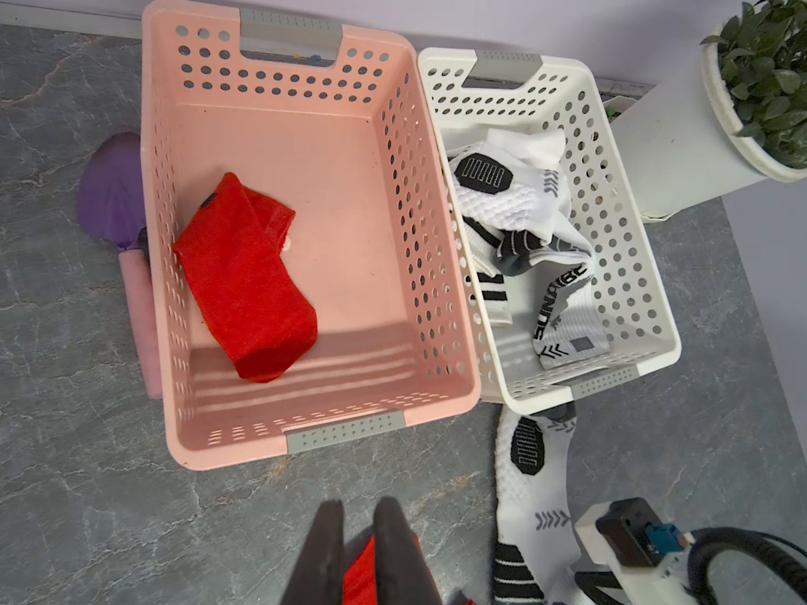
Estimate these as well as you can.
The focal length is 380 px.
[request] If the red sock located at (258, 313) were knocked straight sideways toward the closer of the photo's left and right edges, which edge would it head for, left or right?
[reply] left
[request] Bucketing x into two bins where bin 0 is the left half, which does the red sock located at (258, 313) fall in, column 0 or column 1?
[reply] column 0
